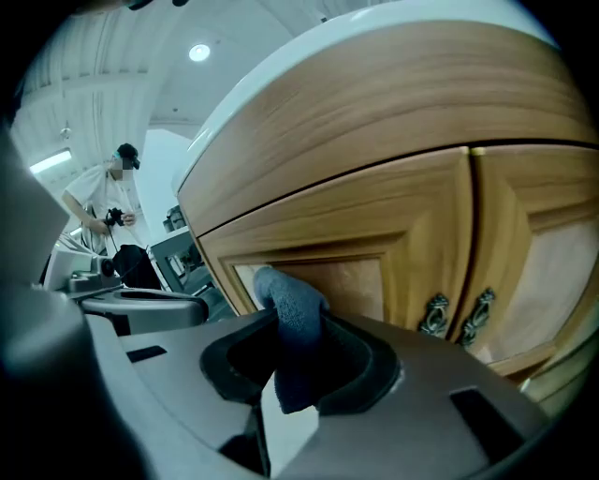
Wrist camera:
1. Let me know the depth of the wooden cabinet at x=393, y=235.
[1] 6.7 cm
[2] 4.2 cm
[1]
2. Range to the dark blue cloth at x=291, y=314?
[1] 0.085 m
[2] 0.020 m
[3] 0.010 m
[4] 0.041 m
[1]
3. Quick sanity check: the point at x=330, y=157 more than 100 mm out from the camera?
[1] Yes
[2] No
[2]
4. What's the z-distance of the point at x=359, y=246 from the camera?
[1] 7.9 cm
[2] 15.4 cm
[1]
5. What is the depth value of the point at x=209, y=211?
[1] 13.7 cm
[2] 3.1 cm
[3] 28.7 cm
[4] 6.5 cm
[1]
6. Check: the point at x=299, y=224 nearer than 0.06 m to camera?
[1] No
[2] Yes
[1]
